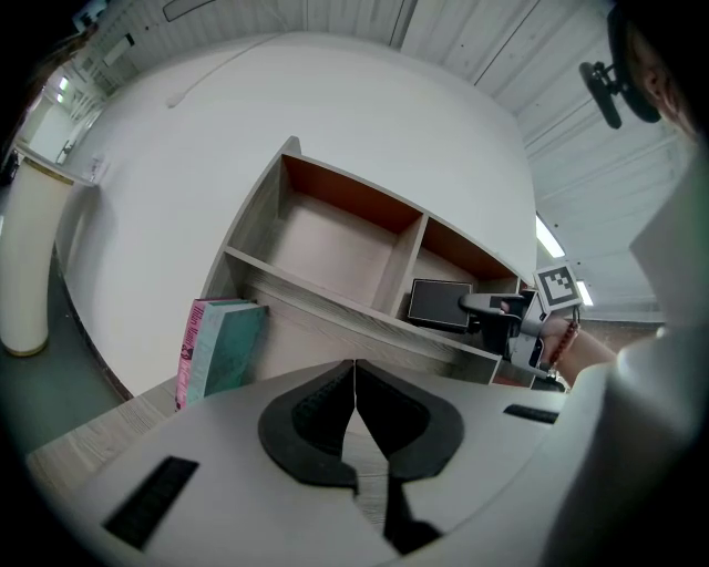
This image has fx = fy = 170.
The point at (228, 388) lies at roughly two hundred sixty-seven millimetres from the camera.
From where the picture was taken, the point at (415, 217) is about three hundred fifteen millimetres away.
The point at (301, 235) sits three hundred eighty-eight millimetres from the camera.
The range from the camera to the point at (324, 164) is two hundred seventy-two millimetres.
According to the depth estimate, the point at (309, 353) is three hundred seventy millimetres from the camera.
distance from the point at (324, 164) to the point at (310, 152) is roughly two hundred sixteen millimetres
